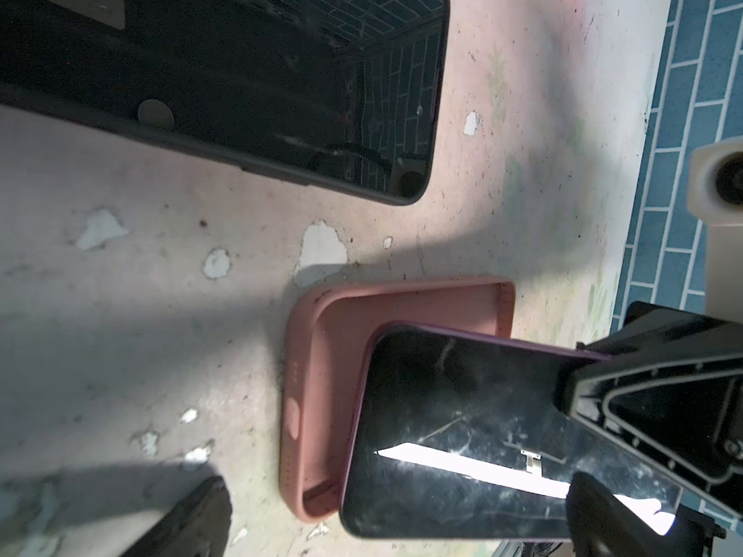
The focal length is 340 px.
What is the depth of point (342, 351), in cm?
12.0
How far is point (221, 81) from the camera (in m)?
0.072
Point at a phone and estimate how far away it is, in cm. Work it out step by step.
Position in the image: (468, 450)
Endpoints: (510, 539), (512, 339)
Size in pixels = √((512 - 510)² + (539 - 339)²) = 200 px
True size ≈ 6.9 cm
Distance = focal length × true size / size in pixels = 340 × 6.9 / 200 = 11.7 cm
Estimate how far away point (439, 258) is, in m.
0.162
